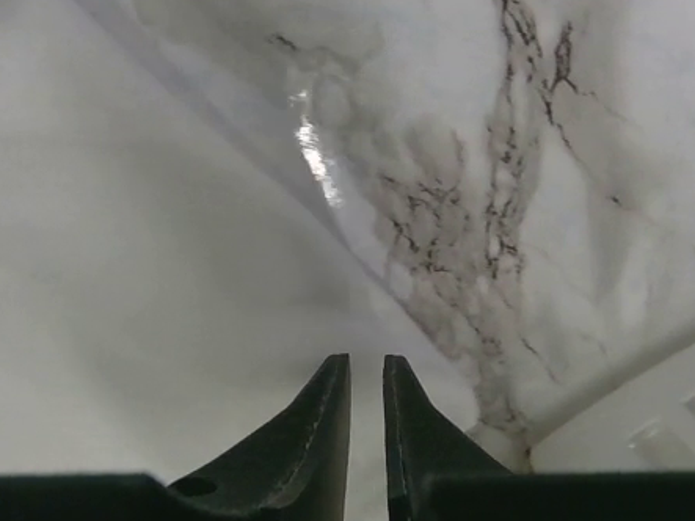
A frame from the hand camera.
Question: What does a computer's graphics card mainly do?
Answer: It mainly produces the images that are shown on the screen.

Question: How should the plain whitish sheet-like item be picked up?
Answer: Pinch it gently by an edge.

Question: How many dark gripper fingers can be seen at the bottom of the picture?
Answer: There are two dark gripper fingers.

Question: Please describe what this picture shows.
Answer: A dark two-fingered gripper is held over a plain whitish sheet-like item lying on a white marble-patterned surface, with part of a pale object at the lower right.

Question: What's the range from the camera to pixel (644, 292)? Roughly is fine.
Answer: The depth is 8 in.

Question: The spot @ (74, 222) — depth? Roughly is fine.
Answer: Roughly 6 in.

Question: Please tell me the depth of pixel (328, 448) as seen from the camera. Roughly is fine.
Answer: 4 in or so.

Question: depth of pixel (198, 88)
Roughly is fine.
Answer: I'd estimate 5 in.

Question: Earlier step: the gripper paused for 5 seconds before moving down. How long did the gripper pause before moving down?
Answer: It paused for 5 seconds.

